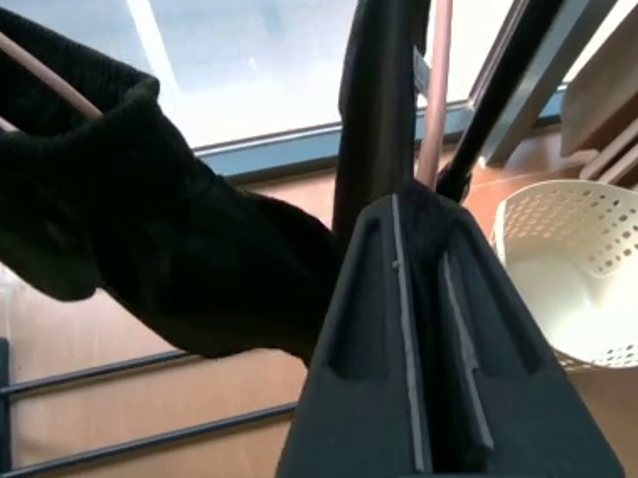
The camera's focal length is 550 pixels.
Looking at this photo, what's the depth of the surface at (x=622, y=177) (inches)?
Estimated at 51.2 inches.
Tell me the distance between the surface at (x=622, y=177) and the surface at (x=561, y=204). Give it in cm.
Roughly 28.4 centimeters.
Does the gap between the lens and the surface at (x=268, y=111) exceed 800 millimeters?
yes
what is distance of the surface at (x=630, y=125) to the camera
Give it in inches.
Approximately 47.5 inches.
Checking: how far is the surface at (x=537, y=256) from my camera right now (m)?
Somewhere near 1.307 meters.
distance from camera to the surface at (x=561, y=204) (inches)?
It's about 45.3 inches away.
